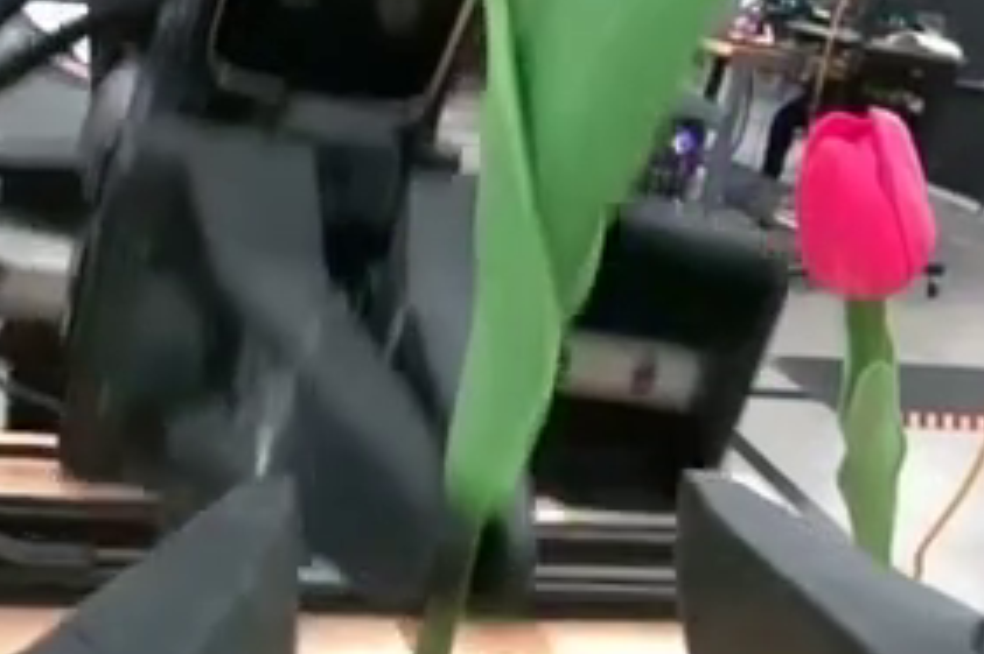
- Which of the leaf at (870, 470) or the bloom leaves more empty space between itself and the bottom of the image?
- the bloom
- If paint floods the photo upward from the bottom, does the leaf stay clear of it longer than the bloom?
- no
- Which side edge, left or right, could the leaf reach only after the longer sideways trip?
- left
